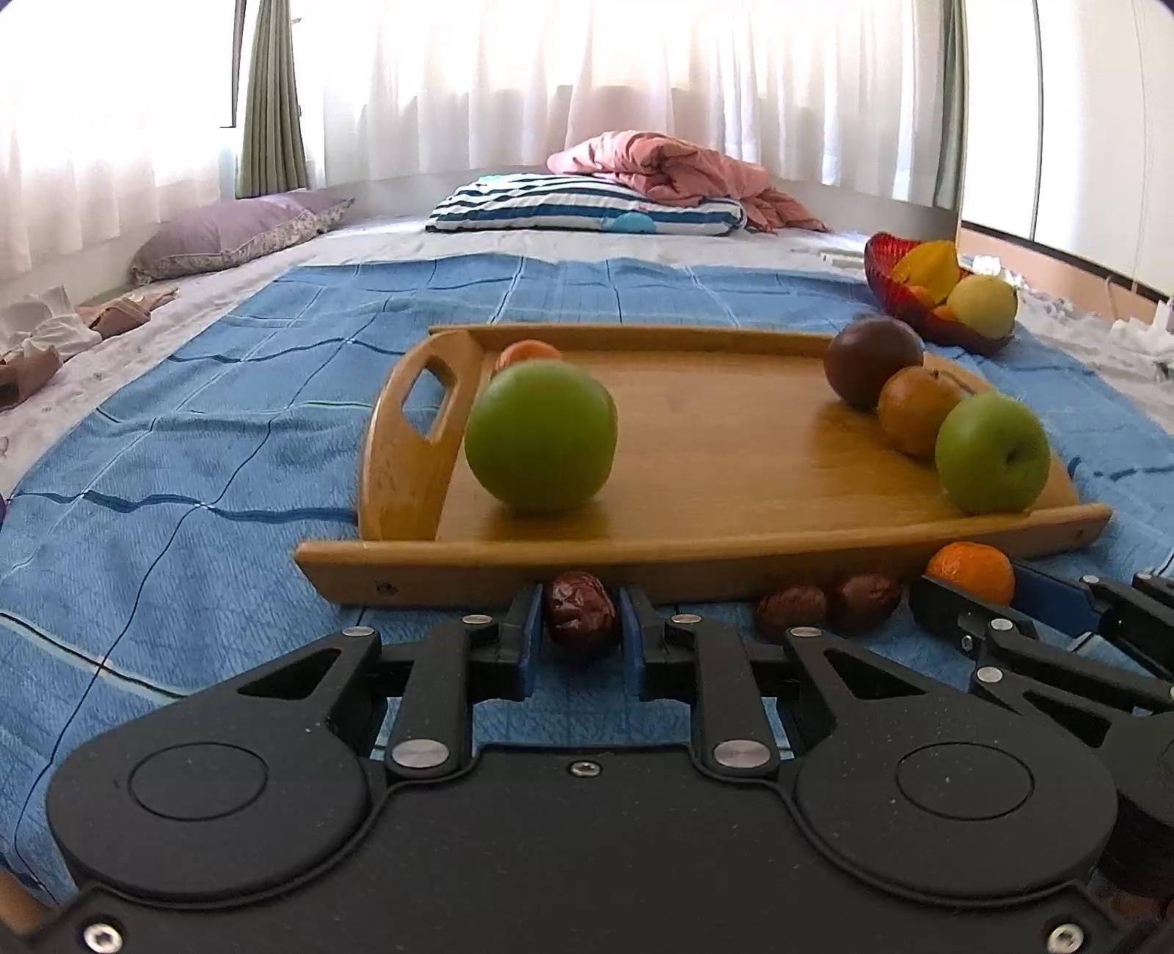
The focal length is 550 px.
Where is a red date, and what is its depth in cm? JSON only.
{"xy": [580, 614], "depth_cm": 14.1}
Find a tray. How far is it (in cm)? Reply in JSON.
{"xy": [704, 566], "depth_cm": 17.4}
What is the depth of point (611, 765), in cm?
5.9
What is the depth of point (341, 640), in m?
0.088
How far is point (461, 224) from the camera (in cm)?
112.5
